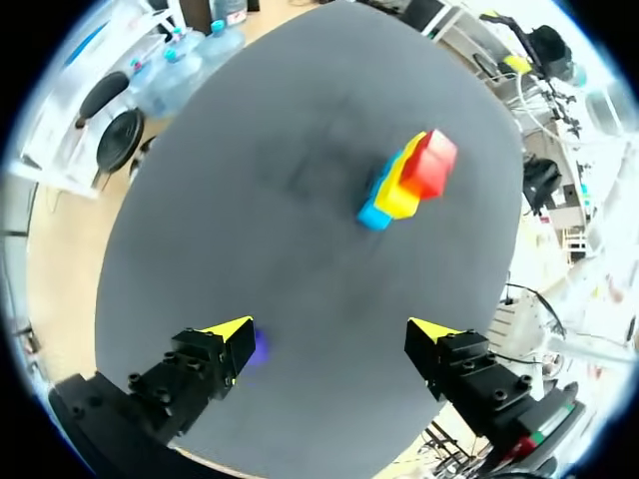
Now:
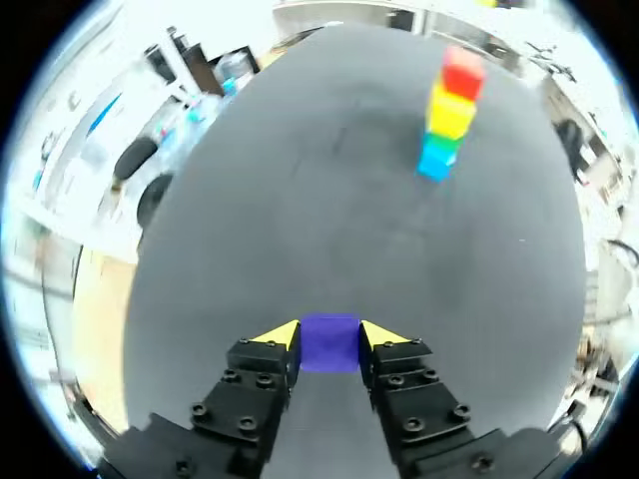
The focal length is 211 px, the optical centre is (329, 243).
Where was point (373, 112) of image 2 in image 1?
[340, 142]
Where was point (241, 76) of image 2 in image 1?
[234, 12]
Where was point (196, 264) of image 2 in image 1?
[163, 264]
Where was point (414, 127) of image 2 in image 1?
[371, 170]
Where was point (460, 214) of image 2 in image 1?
[379, 262]
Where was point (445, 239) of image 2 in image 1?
[359, 280]
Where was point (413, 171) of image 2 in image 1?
[354, 216]
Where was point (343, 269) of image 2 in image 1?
[277, 290]
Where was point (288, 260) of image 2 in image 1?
[237, 276]
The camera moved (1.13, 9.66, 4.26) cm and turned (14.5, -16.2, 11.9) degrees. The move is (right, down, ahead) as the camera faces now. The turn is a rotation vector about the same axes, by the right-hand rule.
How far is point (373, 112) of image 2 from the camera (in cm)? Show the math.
Same point in image 1: (340, 142)
Lens distortion: too large to triangulate
Estimated depth ~ 23.3 cm
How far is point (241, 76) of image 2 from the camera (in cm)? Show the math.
Same point in image 1: (234, 12)
Lens distortion: too large to triangulate
Estimated depth ~ 118.1 cm
